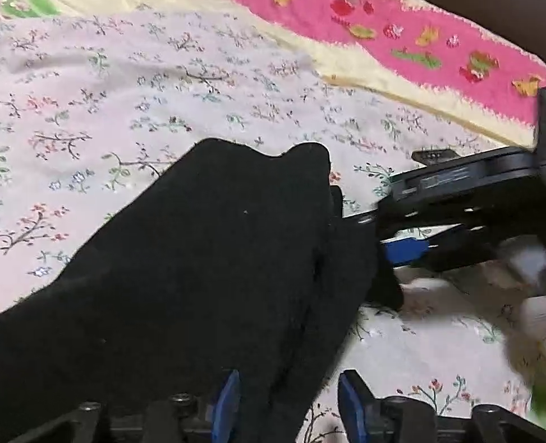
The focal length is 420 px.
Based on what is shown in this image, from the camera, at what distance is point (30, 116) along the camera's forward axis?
319mm

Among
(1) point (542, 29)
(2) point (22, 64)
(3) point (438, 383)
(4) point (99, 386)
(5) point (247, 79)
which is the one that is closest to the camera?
(4) point (99, 386)

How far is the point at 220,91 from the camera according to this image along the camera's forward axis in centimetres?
43.2

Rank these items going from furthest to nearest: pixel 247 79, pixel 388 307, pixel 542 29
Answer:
pixel 542 29 → pixel 247 79 → pixel 388 307

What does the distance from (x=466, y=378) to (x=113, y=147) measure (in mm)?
296

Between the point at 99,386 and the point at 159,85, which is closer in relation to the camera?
the point at 99,386

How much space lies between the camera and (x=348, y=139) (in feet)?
1.343

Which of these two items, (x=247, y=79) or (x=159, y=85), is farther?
(x=247, y=79)

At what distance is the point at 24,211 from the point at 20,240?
28 mm

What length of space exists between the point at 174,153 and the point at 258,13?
0.646 m

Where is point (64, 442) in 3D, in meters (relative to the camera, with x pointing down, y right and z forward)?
(0.047, -0.047, 0.074)

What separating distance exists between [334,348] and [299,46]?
0.590 meters

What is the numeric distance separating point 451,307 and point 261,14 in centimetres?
77.4

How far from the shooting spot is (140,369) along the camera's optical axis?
14.4cm

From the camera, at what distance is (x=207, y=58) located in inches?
20.51

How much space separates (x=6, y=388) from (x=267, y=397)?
10.6 cm

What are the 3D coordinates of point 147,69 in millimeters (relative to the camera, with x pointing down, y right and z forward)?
(-172, -138, 429)

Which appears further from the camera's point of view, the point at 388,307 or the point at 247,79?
the point at 247,79

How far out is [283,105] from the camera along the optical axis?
1.462ft

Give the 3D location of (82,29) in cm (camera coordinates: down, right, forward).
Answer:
(-25.4, -24.3, 45.7)

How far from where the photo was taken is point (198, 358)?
156 mm

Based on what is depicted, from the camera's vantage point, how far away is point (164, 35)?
0.522 m

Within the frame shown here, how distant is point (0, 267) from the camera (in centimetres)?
19.2
